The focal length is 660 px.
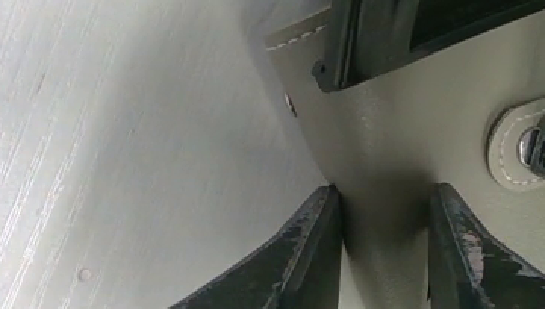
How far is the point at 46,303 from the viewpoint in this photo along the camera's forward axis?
13.4 centimetres

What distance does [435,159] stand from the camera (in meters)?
0.14

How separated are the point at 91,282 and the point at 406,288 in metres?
0.07

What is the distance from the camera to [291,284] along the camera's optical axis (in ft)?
0.30

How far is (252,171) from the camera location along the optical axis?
5.65 inches

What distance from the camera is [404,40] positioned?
0.11m

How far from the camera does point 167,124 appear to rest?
13.8 cm

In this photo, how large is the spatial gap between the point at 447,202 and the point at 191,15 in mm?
64

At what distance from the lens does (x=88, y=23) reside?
132 millimetres

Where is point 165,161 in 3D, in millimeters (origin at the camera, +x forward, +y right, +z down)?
(138, -21, 1)

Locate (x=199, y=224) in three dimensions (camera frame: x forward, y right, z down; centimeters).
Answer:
(14.1, -1.4, 1.4)

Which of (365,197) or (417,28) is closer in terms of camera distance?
(417,28)

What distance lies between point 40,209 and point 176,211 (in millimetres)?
25

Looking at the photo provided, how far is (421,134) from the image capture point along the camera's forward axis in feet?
0.46

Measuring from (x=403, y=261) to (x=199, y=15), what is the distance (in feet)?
0.23

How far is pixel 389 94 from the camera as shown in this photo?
0.447ft

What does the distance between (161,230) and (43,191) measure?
0.02m

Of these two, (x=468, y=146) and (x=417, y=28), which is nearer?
(x=417, y=28)

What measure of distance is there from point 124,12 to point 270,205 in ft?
0.16

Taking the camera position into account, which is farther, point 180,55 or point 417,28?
point 180,55

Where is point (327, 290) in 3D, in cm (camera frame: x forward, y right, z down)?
(11.9, 1.0, 2.4)
